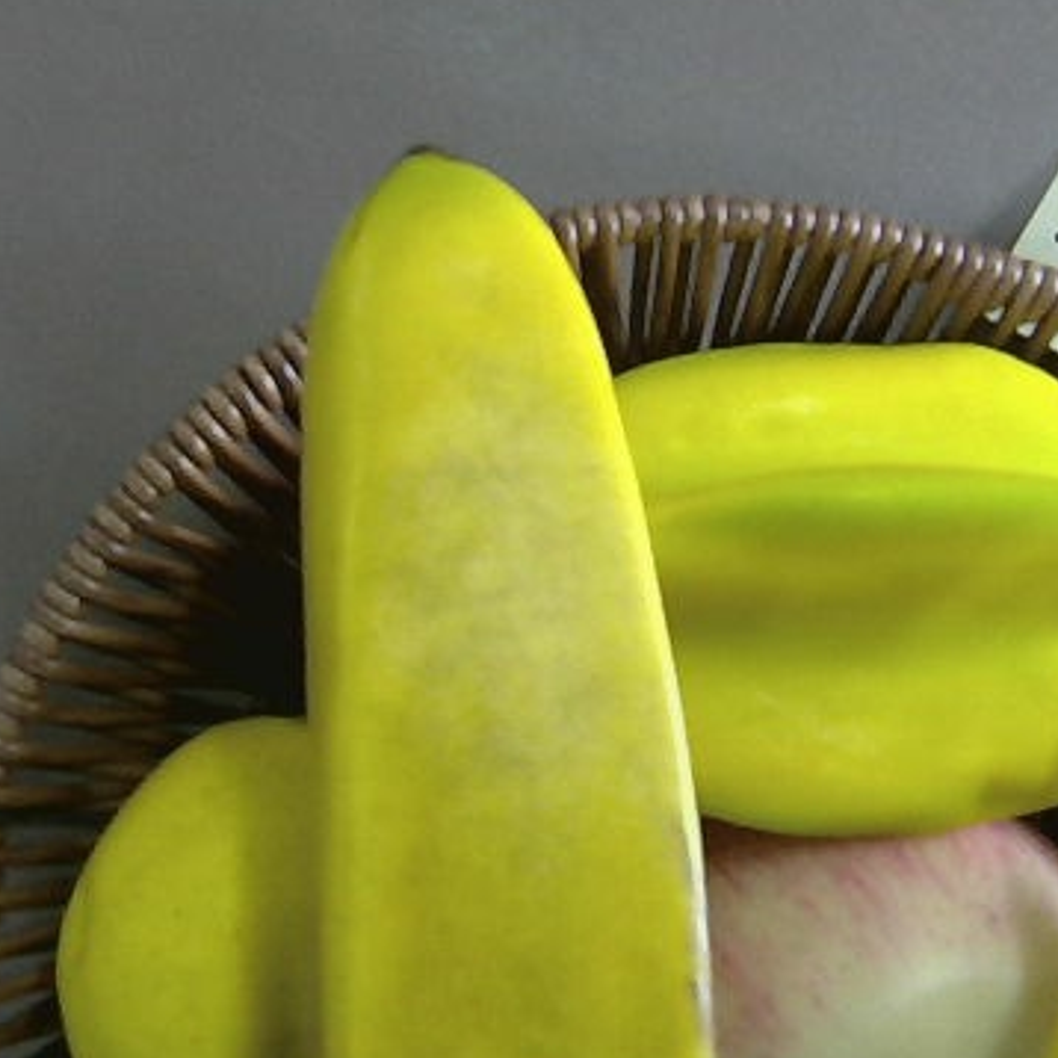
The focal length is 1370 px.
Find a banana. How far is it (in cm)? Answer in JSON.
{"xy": [512, 935], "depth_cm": 11.5}
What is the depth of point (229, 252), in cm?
24.0
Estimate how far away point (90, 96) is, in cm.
23.9
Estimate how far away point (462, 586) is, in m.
0.124
